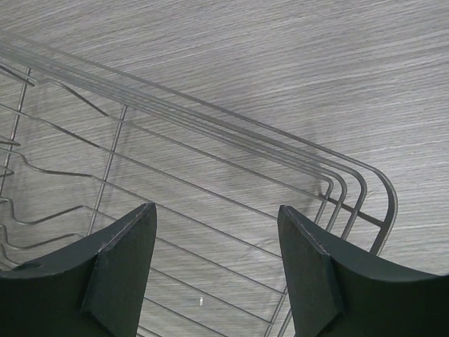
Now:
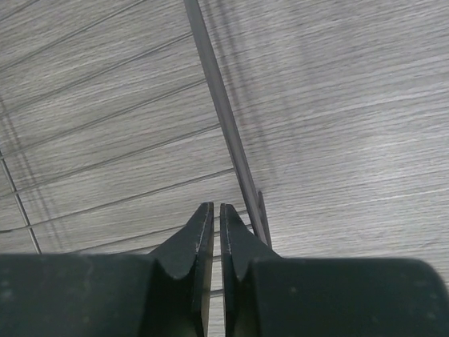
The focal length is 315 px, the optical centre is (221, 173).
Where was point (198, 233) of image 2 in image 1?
on the gripper
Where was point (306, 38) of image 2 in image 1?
[279, 29]
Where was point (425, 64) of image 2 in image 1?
[365, 51]
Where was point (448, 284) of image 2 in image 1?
on the gripper
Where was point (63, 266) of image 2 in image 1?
on the gripper
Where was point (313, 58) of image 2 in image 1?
[283, 45]
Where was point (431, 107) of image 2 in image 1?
[371, 84]
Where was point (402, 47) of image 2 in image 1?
[349, 39]
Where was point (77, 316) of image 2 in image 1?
on the gripper
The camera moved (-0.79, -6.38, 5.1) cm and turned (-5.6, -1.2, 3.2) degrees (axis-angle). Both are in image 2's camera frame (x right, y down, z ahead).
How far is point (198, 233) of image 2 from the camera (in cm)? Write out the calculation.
In image 1: it moves with the camera, so can't triangulate
Estimated depth ~ 10.3 cm
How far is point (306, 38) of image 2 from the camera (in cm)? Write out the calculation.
In image 1: (279, 29)
Lens distortion: small
With the camera's turn undone = (279, 29) rotated by (5.6, 1.2, -3.2) degrees = (280, -14)
Parallax in y = -14 - 38 = -52 px
Pixels from centre = -14 - 173 = -187 px
Depth = (focal length * move down - pixels from centre * move ahead) / parallax = (315 * (-6.38) - (-187) * 5.1) / (-52) = (-2009.7 - (-953.7)) / (-52) = -1056 / (-52) = 20.3 cm
